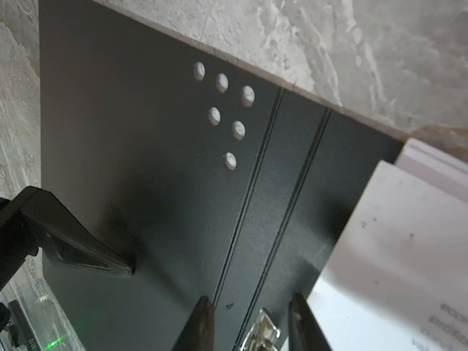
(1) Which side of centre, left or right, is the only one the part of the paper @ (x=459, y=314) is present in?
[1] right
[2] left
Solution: 1
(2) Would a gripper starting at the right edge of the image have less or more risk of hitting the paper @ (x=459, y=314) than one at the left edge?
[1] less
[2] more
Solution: 2
